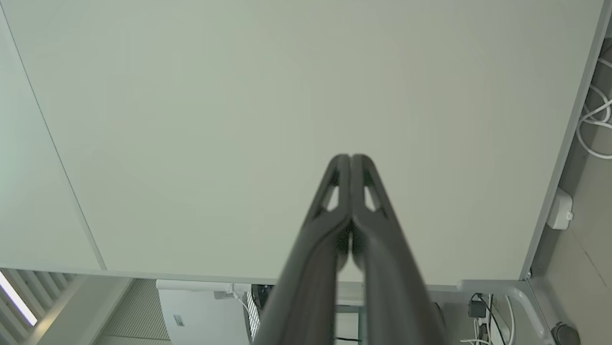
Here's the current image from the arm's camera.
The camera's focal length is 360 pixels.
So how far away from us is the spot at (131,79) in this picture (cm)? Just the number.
72.9
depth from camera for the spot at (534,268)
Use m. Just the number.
0.991
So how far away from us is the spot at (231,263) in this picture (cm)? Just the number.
101.7
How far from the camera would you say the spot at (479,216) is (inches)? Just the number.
32.7
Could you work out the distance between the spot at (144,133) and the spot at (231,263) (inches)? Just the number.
16.7
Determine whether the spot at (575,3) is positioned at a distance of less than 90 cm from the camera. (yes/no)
yes
